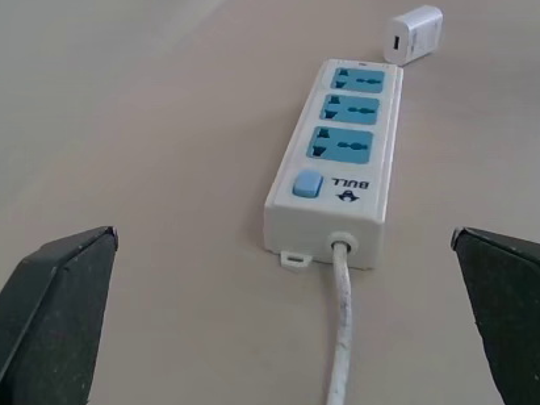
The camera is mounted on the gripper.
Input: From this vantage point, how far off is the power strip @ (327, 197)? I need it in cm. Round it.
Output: Maybe 24 cm.
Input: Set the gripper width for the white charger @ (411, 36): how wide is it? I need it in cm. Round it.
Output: I'd say 5 cm.
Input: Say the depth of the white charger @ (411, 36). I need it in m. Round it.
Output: 0.40 m from the camera.
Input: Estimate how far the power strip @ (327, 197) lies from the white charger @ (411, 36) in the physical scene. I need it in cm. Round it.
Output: ~23 cm
